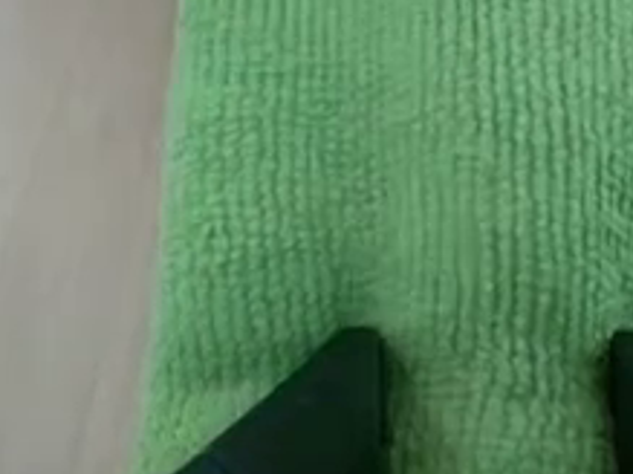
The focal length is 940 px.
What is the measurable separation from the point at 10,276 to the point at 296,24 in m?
0.046

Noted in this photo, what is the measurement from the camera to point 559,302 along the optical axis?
10.3 cm

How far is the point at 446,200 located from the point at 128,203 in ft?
0.124

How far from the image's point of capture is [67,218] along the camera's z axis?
0.113m

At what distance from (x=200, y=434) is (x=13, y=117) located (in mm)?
47

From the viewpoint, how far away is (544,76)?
111 mm

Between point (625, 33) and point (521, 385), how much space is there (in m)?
0.046

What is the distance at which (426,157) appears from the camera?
110 mm

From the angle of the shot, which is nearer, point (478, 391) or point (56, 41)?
point (478, 391)

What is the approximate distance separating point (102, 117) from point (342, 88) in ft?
0.098

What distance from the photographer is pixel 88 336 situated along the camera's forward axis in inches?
4.27

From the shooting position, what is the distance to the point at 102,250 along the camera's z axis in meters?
0.112

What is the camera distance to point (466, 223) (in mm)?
107

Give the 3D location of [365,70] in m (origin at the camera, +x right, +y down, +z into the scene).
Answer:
(0.006, -0.021, 0.116)

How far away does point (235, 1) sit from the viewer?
0.120m

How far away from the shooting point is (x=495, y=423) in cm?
10.0

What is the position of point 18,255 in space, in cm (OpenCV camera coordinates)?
(-3.5, 0.2, 11.2)

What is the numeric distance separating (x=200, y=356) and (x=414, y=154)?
0.034 meters

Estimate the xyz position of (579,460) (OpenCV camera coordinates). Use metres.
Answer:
(0.028, 0.024, 0.098)
